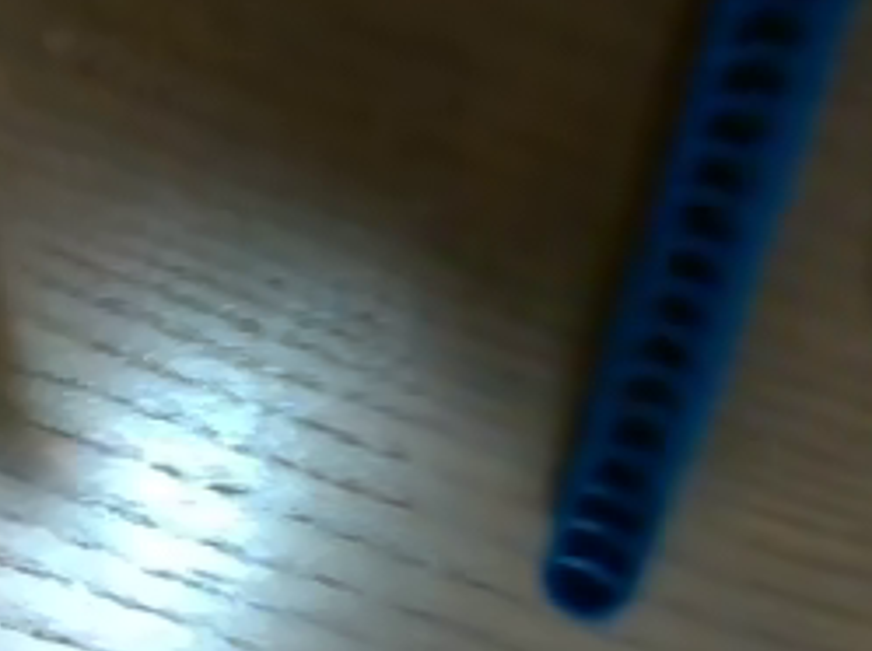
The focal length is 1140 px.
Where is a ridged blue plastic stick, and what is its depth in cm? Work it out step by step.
Position in the image: (712, 187)
Edges: (667, 161), (786, 203)
Size in pixels = √((786 − 667)² + (203 − 161)²) = 126 px
Physical size ≈ 1.3 cm
Distance from the camera = focal length × physical size ÷ size in pixels = 1140 × 1.3 ÷ 126 = 11.8 cm
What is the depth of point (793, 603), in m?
0.135
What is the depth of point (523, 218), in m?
0.114
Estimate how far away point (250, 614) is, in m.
0.131
